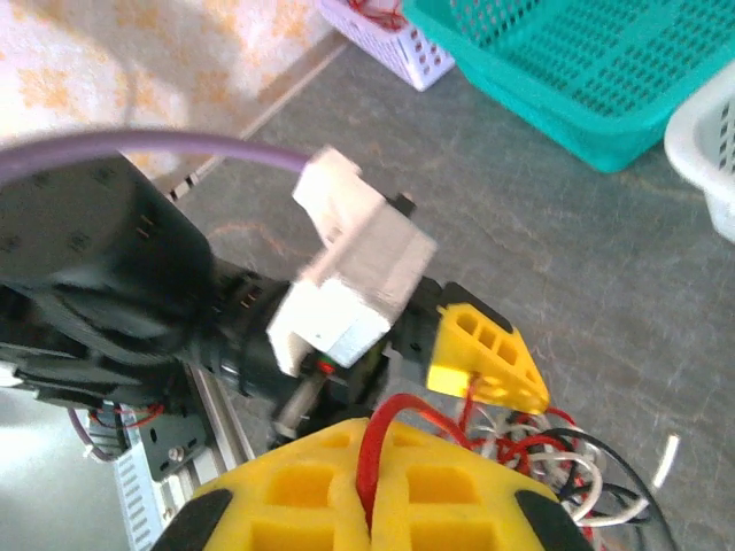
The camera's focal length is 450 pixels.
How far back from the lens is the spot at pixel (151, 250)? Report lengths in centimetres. Close to 16.0 centimetres.
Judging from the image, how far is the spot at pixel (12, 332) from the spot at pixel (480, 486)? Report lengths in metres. It comes to 0.233 metres.
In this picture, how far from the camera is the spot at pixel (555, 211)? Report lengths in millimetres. Roughly 375 millimetres from the viewpoint.
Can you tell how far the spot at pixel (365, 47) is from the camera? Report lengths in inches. Estimated at 21.1 inches.
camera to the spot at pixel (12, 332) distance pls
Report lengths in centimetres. That's 20.8 centimetres.
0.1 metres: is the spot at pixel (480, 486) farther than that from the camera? Nope.
